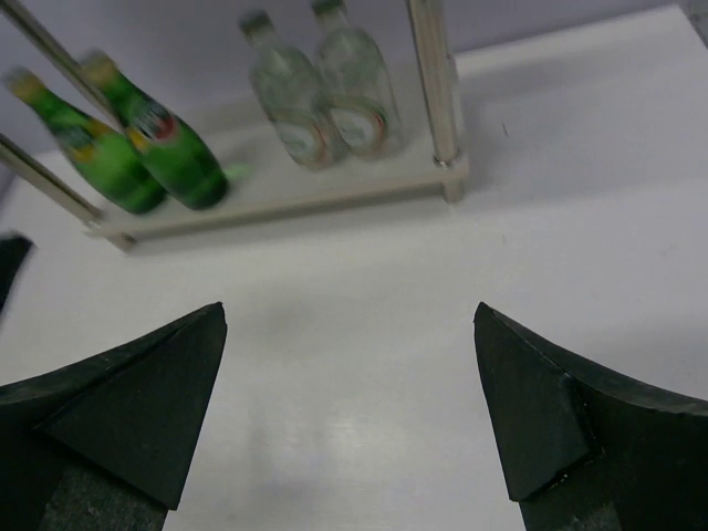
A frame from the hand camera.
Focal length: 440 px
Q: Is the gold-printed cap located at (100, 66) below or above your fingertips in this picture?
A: above
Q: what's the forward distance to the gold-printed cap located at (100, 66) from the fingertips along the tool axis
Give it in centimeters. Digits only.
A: 29.0
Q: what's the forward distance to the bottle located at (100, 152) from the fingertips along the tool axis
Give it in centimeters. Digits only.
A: 30.5
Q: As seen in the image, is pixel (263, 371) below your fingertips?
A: yes
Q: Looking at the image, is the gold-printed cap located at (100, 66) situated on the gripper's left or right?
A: left
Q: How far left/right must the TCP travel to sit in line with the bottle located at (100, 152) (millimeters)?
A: left: 280
